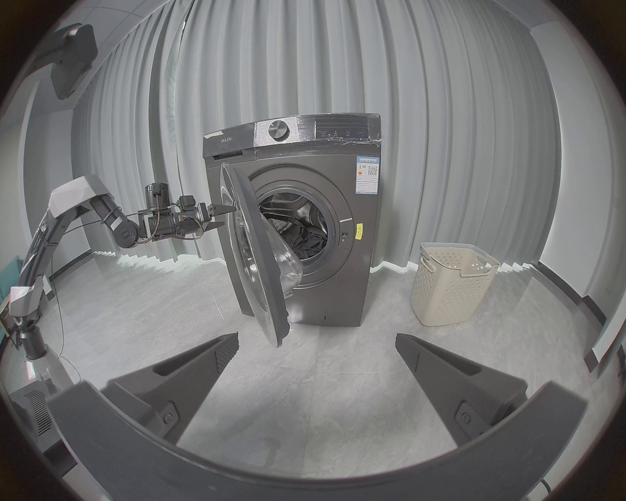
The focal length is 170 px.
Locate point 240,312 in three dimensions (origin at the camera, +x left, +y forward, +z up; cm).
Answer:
(39.4, 84.7, -33.9)

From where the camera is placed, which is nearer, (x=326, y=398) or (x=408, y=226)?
(x=326, y=398)

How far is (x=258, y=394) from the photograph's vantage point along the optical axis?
0.471 metres

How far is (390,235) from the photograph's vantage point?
1.144 metres

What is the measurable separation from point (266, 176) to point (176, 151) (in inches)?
43.35

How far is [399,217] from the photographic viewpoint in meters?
1.070

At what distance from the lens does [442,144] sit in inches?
30.66

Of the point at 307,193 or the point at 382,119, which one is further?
the point at 382,119

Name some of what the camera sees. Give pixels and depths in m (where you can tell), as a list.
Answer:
- drum [296,225]
- pale marbled floor [339,379]: 0.525 m
- laundry basket [450,287]: 0.581 m
- washing machine [306,196]: 0.511 m

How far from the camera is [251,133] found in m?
0.440

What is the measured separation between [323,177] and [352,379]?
2.311ft

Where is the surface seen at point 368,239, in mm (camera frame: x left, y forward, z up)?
(-182, 542, 36)

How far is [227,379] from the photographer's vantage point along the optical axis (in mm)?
508

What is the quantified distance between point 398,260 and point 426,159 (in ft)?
2.382

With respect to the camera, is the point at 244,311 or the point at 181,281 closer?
the point at 244,311

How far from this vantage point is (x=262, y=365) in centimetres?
58.0

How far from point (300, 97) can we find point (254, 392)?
1.483 m

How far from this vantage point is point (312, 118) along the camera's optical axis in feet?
1.342
